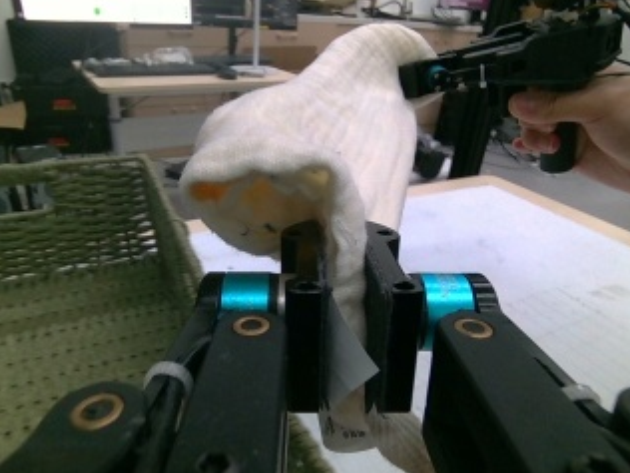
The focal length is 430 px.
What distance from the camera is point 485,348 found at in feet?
0.22

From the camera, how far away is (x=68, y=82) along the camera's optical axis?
7.656ft

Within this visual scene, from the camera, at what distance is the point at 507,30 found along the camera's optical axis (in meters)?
0.33

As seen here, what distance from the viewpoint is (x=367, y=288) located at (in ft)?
0.32

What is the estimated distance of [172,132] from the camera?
1.95m

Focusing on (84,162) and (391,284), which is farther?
(84,162)

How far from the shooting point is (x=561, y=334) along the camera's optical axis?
42.0 cm

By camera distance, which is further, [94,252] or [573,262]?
[573,262]

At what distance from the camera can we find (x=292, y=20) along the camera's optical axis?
1892mm

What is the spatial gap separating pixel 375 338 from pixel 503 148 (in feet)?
12.18

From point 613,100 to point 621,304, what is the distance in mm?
284

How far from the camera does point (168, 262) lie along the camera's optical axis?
0.37 metres

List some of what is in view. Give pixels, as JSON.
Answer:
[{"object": "cloth", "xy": [300, 168]}]

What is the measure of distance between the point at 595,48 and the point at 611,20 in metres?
0.02

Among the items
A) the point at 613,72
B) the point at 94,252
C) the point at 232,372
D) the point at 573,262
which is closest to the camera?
the point at 232,372

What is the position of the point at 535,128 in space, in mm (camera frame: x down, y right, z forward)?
(-81, 164, 331)

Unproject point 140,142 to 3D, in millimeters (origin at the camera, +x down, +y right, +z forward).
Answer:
(-417, -776, 1874)

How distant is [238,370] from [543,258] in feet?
1.87
